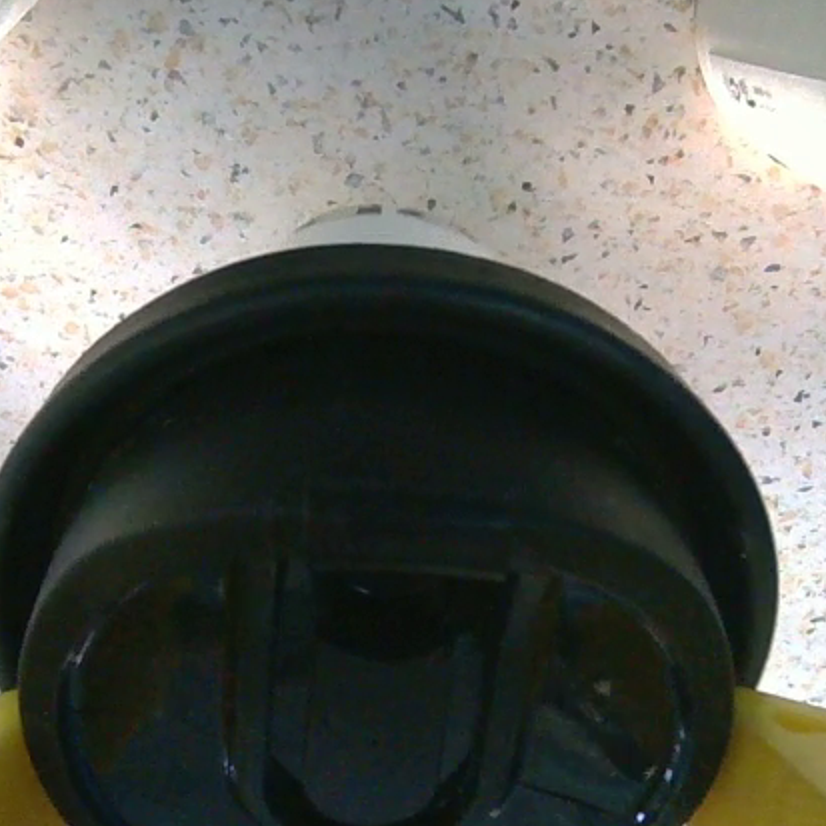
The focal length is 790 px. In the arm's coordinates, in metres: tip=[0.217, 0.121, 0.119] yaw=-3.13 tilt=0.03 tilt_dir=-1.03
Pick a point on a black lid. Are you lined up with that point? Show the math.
Black lid: pixel (377, 553)
Where the gripper would land: (376, 726)
Offset right in the picture ≈ 0.000 m
Offset up in the picture ≈ 0.034 m
Picture right, in the arm's axes = (cos(yaw), sin(yaw)) = (cos(-3.13), sin(-3.13)) = (-1.000, -0.012)
Picture up, in the arm's axes = (-sin(yaw), cos(yaw)) = (0.012, -1.000)
Move = offset right × picture right + offset up × picture up = 0.000 × (-1.000, -0.012) + 0.034 × (0.012, -1.000) = (0.000, -0.034) m
Target = tip + move = (0.217, 0.121) + (0.000, -0.034) = (0.217, 0.087) m
Length of the move = √(0.000² + (-0.034)²) = 0.034 m
Lined up (within 0.02 m)? 0.034 ≥ 0.02, so no
